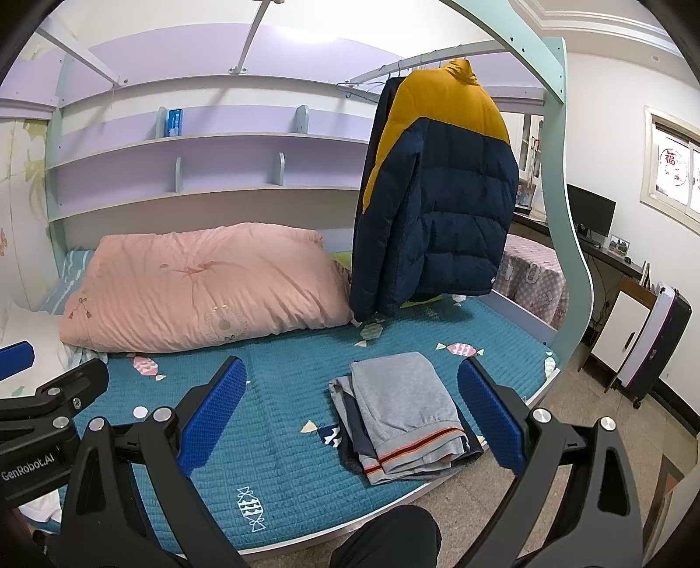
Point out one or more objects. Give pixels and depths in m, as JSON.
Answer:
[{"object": "shelf box", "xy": [174, 123], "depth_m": 0.791}]

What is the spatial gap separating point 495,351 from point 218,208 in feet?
4.110

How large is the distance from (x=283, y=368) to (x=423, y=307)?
616 mm

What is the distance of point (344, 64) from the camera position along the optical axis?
1.022 m

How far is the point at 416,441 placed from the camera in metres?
0.436

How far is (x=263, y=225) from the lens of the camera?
976 mm

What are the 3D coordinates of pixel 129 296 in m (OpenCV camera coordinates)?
(-0.617, 0.032, 0.578)

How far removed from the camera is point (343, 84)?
106.8 centimetres

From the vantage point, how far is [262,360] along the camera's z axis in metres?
0.707

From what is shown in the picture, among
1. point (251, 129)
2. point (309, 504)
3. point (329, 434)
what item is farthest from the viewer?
point (251, 129)

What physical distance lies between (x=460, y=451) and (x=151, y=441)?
19.91 inches

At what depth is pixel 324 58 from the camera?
96.8 centimetres

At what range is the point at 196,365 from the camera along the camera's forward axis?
2.085ft

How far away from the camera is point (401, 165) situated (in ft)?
1.811

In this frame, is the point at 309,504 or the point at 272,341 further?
the point at 272,341

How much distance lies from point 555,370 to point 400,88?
40.00 inches

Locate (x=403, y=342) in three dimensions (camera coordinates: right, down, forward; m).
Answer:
(0.175, 0.184, 0.851)

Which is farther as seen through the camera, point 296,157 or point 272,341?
point 296,157
